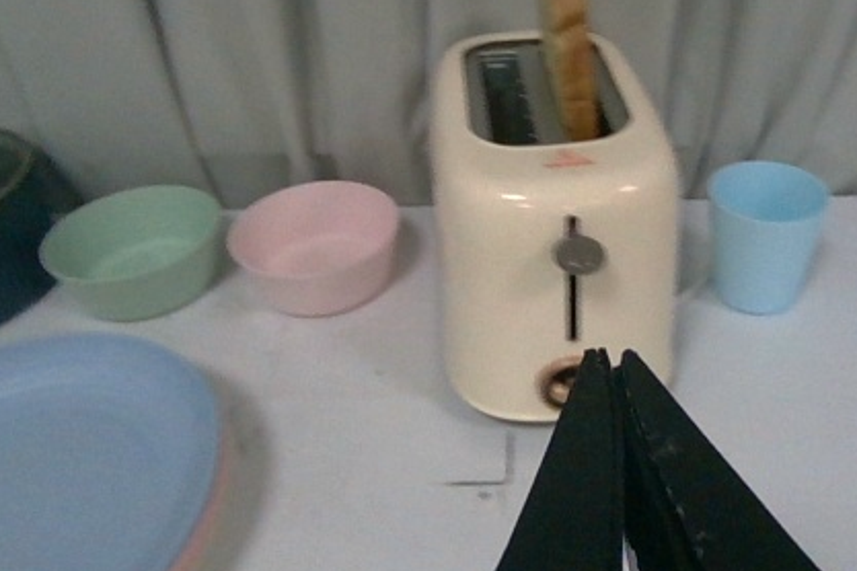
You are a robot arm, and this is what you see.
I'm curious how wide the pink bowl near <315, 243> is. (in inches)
4.5
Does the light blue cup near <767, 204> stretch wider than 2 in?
yes
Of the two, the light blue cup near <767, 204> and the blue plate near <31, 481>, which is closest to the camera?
blue plate
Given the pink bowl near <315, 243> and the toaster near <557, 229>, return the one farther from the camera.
pink bowl
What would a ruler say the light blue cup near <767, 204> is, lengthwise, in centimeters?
10.3
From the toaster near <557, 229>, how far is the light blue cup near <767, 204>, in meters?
0.229
